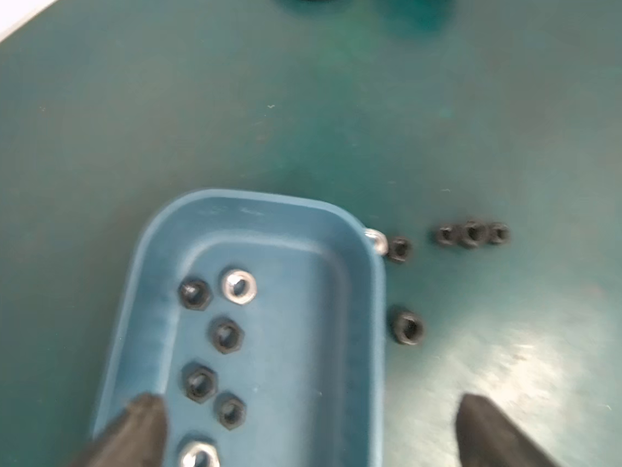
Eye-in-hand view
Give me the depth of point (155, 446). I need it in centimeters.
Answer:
About 9.6 cm
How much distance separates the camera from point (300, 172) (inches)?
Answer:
About 12.9 in
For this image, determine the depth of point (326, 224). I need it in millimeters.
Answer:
About 278 mm
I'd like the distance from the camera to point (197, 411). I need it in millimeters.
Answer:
About 274 mm
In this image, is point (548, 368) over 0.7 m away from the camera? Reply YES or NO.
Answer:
NO
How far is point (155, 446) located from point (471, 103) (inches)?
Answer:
About 14.8 in
